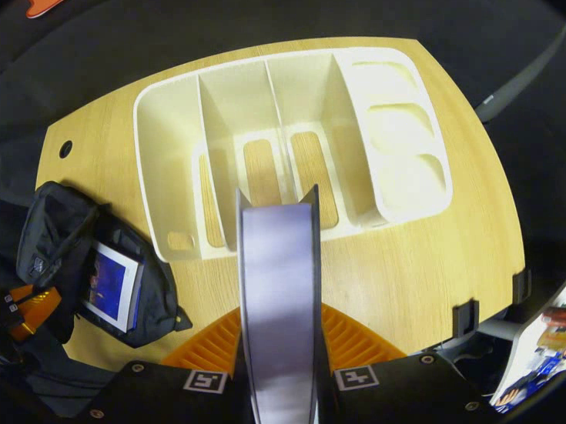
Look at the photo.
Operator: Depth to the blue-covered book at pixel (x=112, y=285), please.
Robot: approximately 339 millimeters
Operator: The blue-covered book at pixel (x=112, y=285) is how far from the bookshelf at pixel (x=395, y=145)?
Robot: approximately 487 millimeters
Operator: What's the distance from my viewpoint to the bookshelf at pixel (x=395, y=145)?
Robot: approximately 236 millimeters
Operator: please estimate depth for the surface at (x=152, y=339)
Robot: approximately 348 millimeters
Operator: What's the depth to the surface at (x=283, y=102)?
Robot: approximately 321 millimeters
